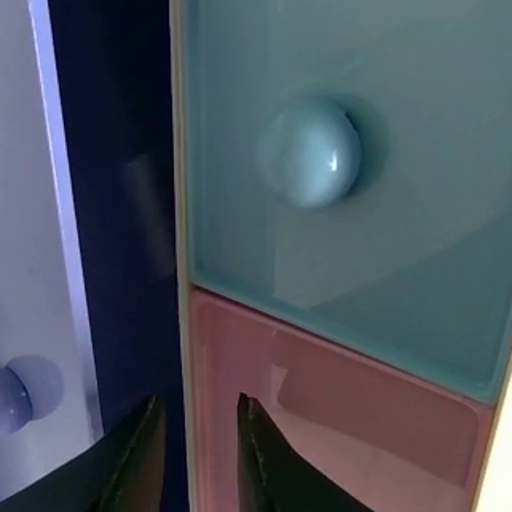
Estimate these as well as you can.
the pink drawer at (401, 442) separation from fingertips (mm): 48
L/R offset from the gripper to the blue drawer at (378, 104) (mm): right: 32
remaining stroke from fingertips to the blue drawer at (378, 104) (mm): 15
